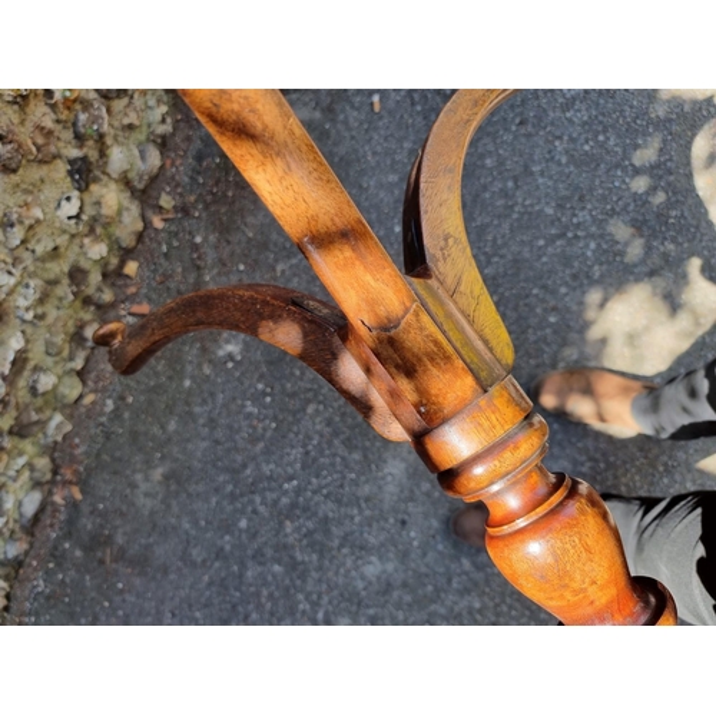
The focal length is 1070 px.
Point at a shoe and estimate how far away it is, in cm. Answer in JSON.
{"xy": [593, 398], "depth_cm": 156.3}
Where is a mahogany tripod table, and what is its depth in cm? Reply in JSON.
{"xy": [413, 348], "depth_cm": 76.4}
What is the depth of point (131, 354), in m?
1.055
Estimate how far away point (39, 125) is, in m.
1.442
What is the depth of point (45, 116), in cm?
145.1
